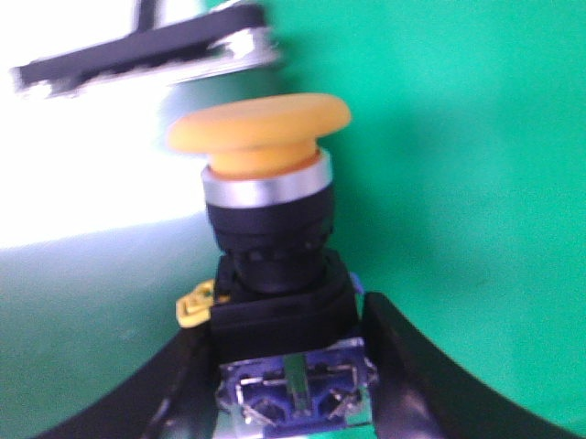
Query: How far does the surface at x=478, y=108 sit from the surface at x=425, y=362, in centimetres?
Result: That's roughly 21.0 centimetres.
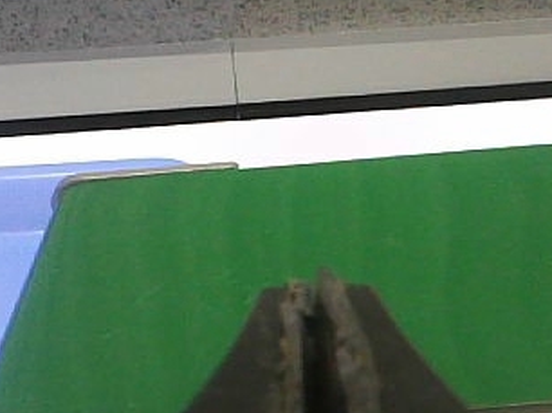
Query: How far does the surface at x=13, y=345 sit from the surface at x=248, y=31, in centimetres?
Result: That's roughly 30.0 centimetres.
